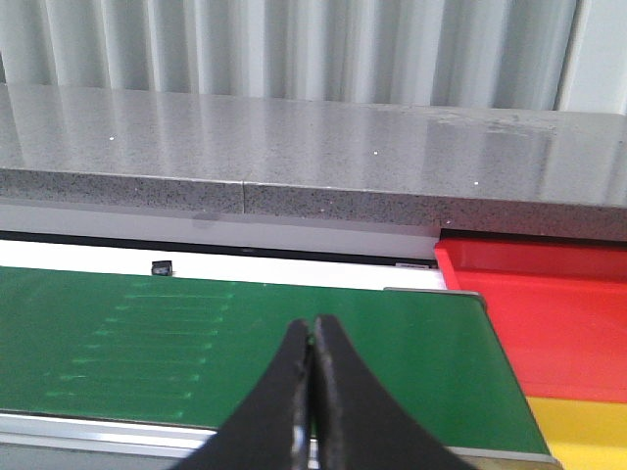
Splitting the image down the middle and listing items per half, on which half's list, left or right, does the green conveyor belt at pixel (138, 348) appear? left
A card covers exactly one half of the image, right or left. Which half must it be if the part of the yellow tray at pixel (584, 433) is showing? left
